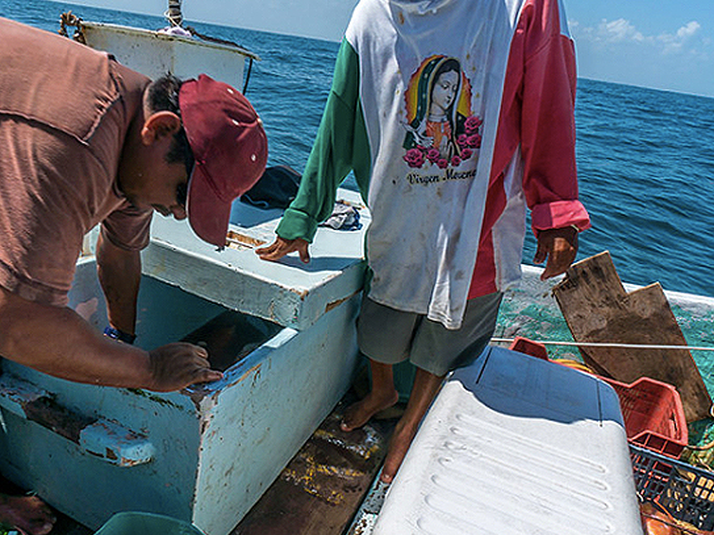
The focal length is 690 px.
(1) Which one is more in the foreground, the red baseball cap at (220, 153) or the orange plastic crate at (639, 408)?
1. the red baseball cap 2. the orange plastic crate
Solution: 1. the red baseball cap
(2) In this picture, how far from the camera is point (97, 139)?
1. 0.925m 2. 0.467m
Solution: 1. 0.925m
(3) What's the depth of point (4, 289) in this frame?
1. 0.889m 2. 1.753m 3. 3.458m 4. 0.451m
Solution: 1. 0.889m
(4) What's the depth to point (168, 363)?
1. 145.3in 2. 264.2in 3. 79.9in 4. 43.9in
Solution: 4. 43.9in
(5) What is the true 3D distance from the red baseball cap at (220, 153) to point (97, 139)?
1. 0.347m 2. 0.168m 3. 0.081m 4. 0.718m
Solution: 2. 0.168m
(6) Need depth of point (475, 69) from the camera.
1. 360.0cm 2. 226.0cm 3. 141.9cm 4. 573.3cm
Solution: 3. 141.9cm
